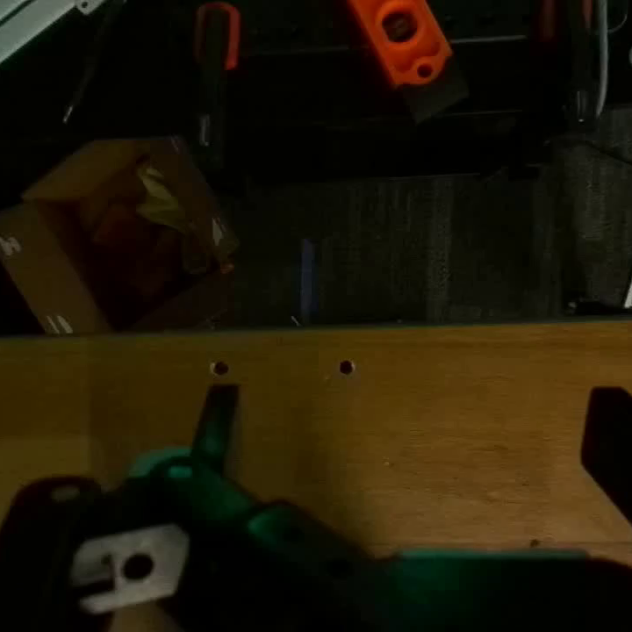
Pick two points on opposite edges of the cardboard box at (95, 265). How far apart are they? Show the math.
Physical size ~ 39.0 cm
Edges: (30, 306), (211, 193)
Apparent size = sqrt((211 - 30)**2 + (306 - 193)**2) = 213 px
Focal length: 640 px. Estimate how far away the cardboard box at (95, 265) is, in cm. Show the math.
Distance = focal length * physical size / apparent size = 640 * 39.0 / 213 = 117.2 cm
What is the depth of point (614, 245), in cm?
124.3
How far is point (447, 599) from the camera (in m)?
0.081
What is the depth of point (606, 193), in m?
1.236
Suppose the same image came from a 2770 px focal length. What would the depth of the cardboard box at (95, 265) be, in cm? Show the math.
Distance = focal length * physical size / apparent size = 2770 * 39.0 / 213 = 507.2 cm
